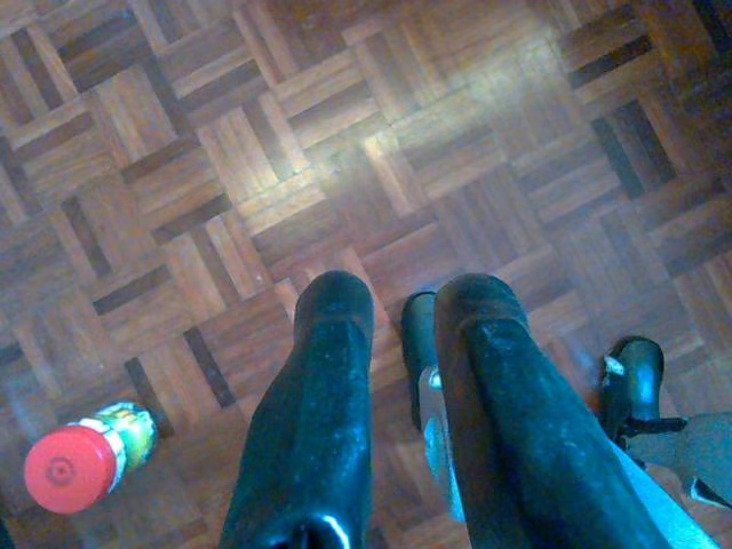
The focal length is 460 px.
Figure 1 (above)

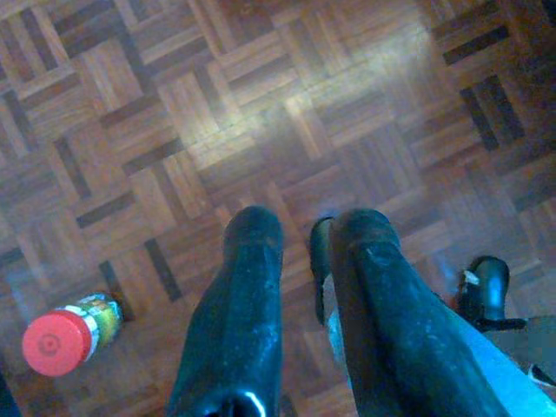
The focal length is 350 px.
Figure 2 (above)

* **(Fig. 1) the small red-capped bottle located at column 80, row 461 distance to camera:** 552 mm
